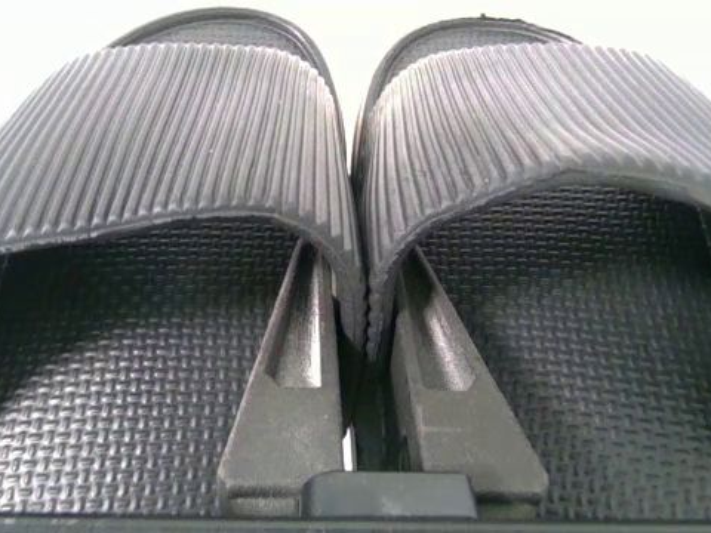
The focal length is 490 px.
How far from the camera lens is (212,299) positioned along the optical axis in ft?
0.389

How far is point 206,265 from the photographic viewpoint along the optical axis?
0.404 ft

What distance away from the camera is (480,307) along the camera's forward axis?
121 mm

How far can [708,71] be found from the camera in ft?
1.286

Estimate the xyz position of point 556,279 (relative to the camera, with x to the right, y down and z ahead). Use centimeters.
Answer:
(5.2, 0.3, 13.0)

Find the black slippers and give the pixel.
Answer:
[197, 169]

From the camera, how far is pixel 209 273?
122 millimetres

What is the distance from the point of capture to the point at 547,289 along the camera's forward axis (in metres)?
0.128

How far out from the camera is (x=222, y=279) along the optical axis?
0.122m

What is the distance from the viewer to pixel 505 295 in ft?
0.406

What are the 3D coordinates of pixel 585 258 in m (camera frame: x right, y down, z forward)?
(0.061, -0.002, 0.132)
